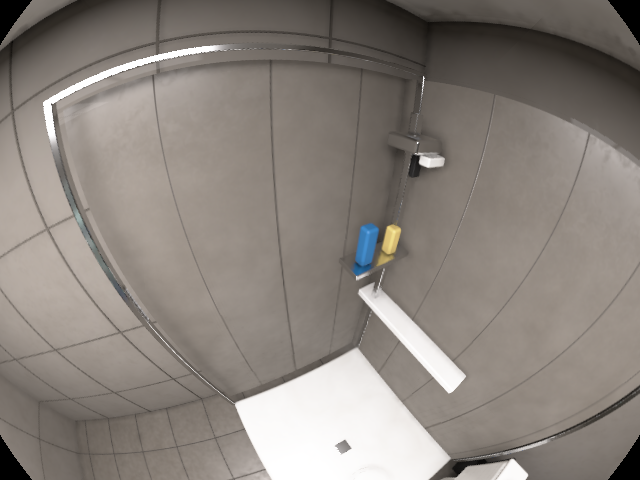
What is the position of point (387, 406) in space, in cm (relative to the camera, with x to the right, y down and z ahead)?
(56.8, 140.0, 148.1)

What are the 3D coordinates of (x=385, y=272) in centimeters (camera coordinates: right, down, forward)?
(36.8, 18.2, 122.3)

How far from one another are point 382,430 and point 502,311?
4.622ft

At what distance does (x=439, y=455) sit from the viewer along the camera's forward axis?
1.039 metres

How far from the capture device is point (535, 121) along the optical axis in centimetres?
39.8

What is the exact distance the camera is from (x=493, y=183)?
24.32 inches

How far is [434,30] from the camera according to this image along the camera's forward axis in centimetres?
69.1

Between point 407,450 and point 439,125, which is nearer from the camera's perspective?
point 439,125

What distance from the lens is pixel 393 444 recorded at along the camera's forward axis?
1196 millimetres

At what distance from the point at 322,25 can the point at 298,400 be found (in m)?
2.335

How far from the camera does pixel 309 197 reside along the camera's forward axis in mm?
884

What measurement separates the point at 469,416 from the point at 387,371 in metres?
0.817

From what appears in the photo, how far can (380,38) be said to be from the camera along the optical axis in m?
0.677

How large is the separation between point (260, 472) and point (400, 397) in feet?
4.336

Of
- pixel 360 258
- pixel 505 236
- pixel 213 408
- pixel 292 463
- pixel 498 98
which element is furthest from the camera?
pixel 213 408

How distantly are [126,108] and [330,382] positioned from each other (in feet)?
7.046

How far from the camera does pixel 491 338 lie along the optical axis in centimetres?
73.5

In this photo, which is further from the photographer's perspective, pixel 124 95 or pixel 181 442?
pixel 181 442

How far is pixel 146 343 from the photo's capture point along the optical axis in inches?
35.56

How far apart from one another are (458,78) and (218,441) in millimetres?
2901

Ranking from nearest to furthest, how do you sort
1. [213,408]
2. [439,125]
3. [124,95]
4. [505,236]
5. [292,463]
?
[124,95] < [505,236] < [439,125] < [292,463] < [213,408]

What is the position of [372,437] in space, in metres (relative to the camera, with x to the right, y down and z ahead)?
(0.414, 1.556, 1.265)

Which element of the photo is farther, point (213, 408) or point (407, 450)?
point (213, 408)
